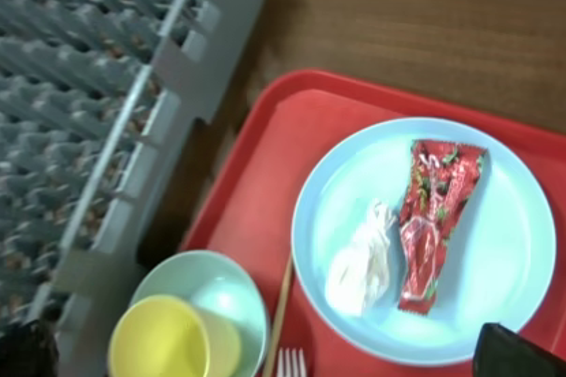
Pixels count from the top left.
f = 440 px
(1) A tight bounding box around the red wrapper must grow to also include the yellow cup. Which side edge has to be pushed outward, the right or left one?
Solution: left
(2) In a mirror-image copy of this picture, where would the yellow cup be relative to the red wrapper: left or right?
Solution: right
(3) If you spun the picture half a turn, which of the yellow cup or the red wrapper would sit higher in the frame?
Solution: the yellow cup
(4) Suppose a half-photo thumbnail must exclude the part of the white plate seen at (487,264). Which half, left or right, should it show?
Solution: left
